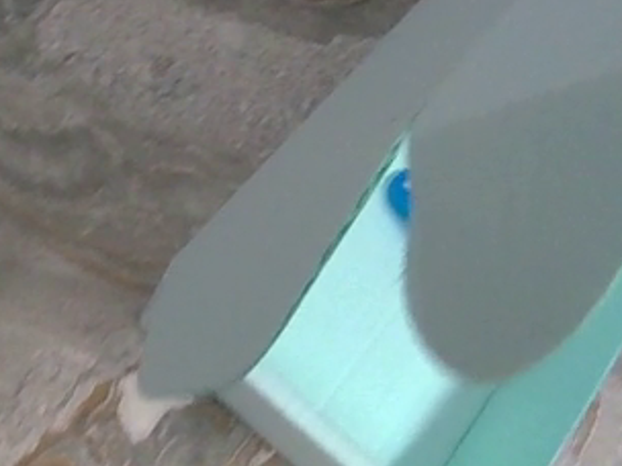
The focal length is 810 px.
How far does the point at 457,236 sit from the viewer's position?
0.318ft

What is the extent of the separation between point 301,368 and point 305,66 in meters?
0.106

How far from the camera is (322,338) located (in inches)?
9.79

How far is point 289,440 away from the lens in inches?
8.30

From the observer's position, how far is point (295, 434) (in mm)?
204

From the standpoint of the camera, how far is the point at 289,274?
122mm

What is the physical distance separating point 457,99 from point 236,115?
0.166 metres

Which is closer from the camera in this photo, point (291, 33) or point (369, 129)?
point (369, 129)

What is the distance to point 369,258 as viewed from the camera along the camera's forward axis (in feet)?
0.868

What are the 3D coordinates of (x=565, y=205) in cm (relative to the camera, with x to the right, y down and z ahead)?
(2.6, -0.3, 8.5)

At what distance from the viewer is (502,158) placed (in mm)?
94

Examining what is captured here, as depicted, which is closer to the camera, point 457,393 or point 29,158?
point 29,158

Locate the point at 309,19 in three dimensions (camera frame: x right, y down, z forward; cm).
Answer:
(-0.1, -7.6, 28.9)

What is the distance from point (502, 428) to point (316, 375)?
59 millimetres

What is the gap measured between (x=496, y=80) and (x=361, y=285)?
0.161 m

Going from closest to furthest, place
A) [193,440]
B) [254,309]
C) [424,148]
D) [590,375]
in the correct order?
[424,148], [254,309], [193,440], [590,375]

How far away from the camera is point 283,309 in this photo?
11.4cm

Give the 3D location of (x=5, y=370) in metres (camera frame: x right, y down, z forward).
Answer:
(-0.084, 0.038, 0.212)

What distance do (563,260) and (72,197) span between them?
0.589 feet

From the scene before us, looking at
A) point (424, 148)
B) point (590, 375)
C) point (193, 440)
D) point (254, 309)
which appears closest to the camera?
point (424, 148)

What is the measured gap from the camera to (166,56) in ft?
0.862

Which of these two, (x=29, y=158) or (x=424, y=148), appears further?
(x=29, y=158)

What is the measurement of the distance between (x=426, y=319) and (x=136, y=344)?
0.146 m
